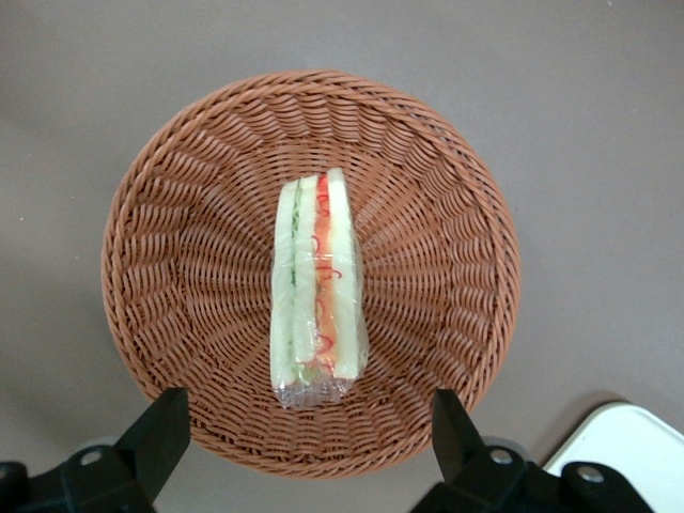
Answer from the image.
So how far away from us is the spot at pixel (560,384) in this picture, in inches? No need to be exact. The spot at pixel (560,384) has a depth from the camera of 14 in.
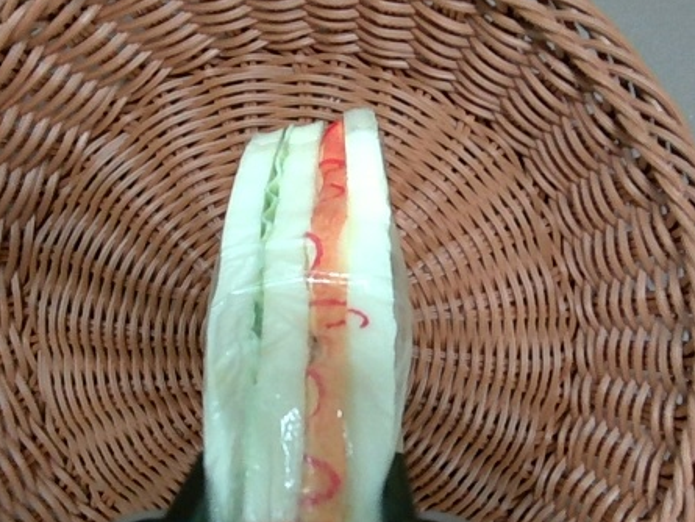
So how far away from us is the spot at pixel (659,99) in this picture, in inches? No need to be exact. The spot at pixel (659,99) has a depth from the camera of 7 in.
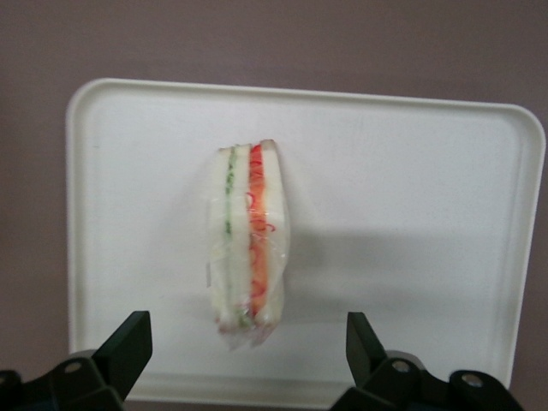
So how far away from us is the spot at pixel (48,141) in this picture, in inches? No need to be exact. The spot at pixel (48,141) has a depth from the camera of 11 in.
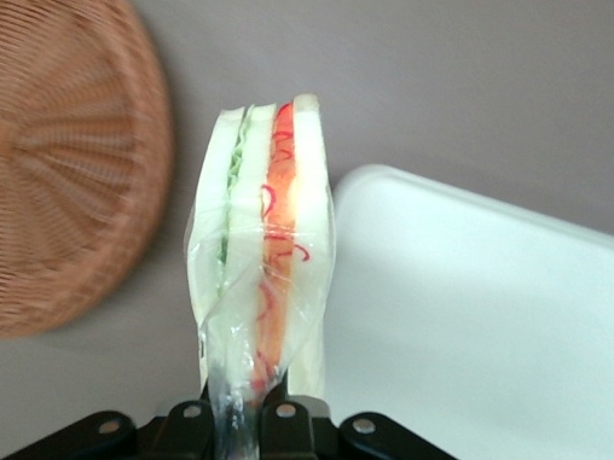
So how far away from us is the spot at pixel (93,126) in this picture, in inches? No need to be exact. The spot at pixel (93,126) has a depth from the camera of 14 in.
